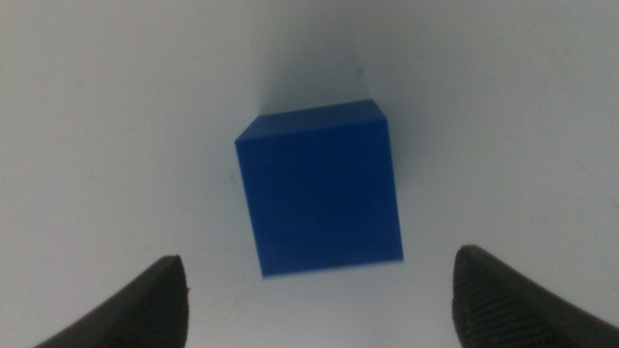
Prompt: You're looking through the wrist camera. How would you move to aim straight at the blue cube?
Response: 0.1 cm to the left and 1.3 cm up to line up with the blue cube.

Prompt: how much further does the gripper need to advance to be level with the blue cube
Response: Still 3.3 cm.

